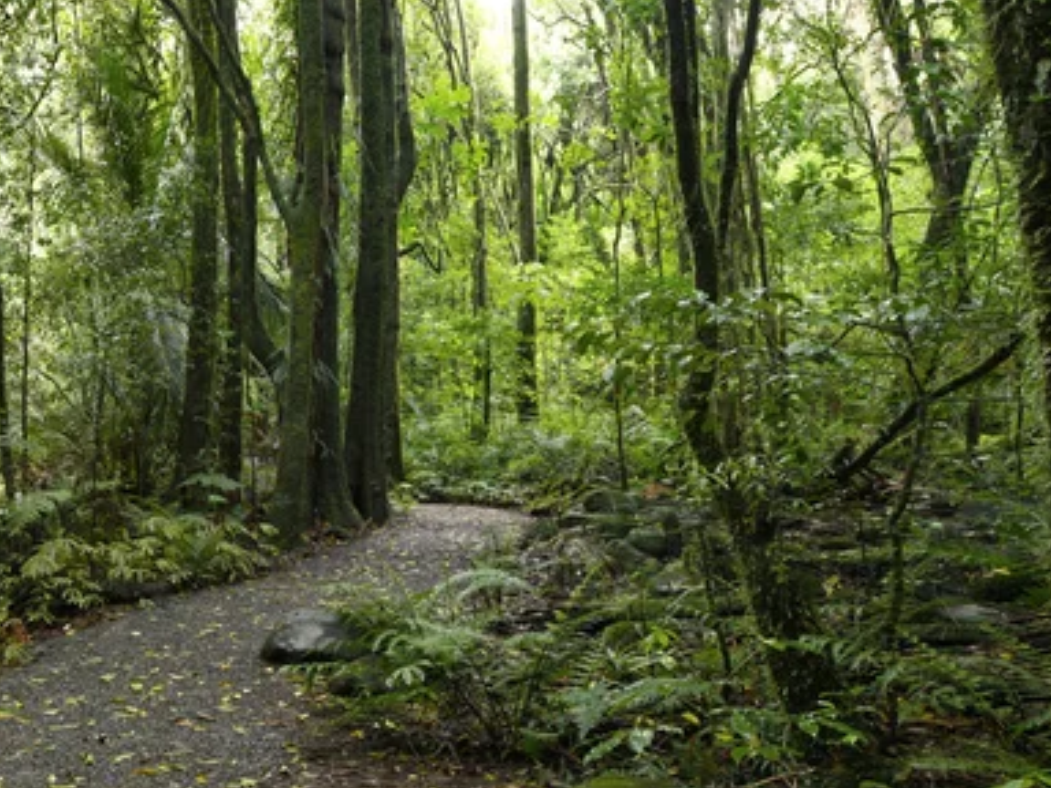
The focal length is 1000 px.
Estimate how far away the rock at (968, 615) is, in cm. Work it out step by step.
Opposite edges: (938, 610), (1008, 620)
Actual size ≈ 29.4 cm
Apparent size = √((1008 - 938)² + (620 - 610)²) = 71 px
Distance = focal length × actual size / apparent size = 1000 × 29.4 / 71 = 414.1 cm
